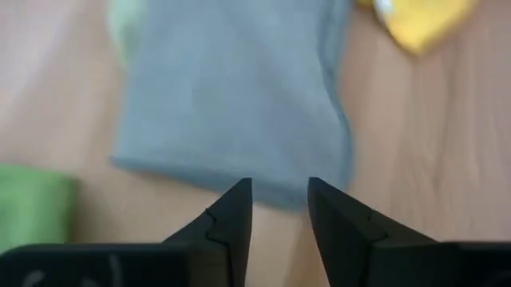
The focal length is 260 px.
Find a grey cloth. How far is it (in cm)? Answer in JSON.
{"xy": [233, 115], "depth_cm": 17.7}
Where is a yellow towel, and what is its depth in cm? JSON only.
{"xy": [419, 20], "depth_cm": 17.2}
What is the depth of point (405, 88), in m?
0.17
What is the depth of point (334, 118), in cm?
16.8
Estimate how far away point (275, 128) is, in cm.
17.1
